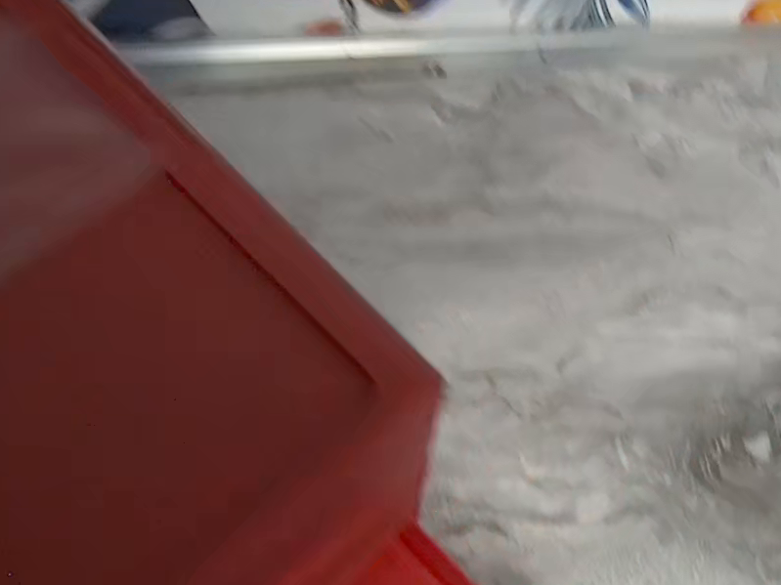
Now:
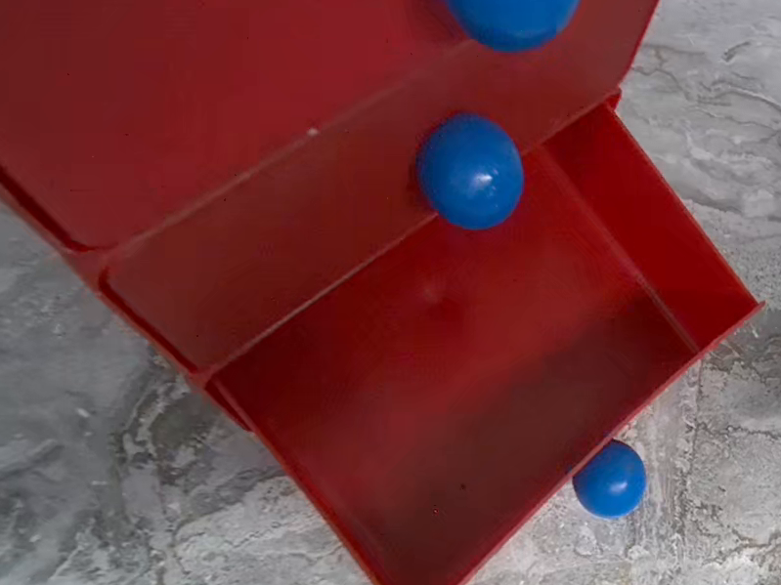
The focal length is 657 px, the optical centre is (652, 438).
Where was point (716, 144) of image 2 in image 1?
[550, 457]
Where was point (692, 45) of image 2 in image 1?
[523, 364]
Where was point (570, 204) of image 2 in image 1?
[400, 559]
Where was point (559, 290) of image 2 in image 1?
out of view
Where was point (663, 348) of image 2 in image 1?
out of view
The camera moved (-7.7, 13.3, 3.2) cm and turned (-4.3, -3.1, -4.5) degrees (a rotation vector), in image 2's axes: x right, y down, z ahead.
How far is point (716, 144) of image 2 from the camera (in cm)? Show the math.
Same point in image 1: (550, 457)
Lens distortion: small, but non-square pixels can throw off triangulation
Estimated depth ≈ 37.0 cm
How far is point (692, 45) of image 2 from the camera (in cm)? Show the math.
Same point in image 1: (523, 364)
Lens distortion: small, but non-square pixels can throw off triangulation
Estimated depth ≈ 37.8 cm
